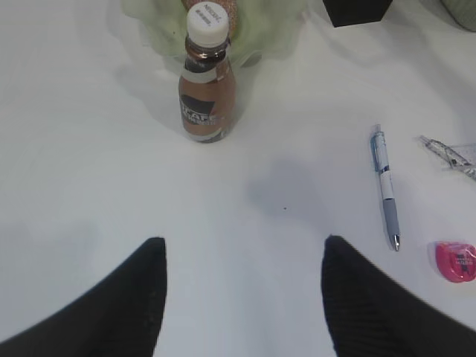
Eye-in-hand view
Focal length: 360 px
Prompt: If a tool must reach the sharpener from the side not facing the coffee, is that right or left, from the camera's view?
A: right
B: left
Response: A: right

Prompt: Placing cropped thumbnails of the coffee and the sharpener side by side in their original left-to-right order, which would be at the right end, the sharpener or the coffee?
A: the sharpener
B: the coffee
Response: A: the sharpener

